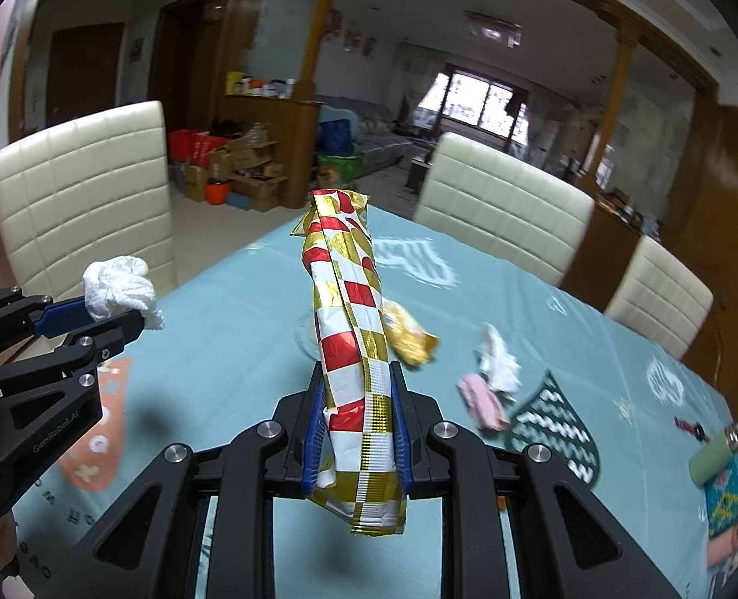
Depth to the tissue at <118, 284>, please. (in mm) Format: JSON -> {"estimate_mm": 126}
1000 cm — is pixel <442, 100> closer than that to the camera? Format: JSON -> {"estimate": true}
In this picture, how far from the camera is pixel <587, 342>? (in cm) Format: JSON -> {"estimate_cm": 42.5}
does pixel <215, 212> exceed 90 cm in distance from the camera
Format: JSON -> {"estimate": true}
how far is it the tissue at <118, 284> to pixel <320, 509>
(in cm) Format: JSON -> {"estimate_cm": 19.4}
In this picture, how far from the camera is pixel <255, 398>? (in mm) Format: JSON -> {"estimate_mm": 237}
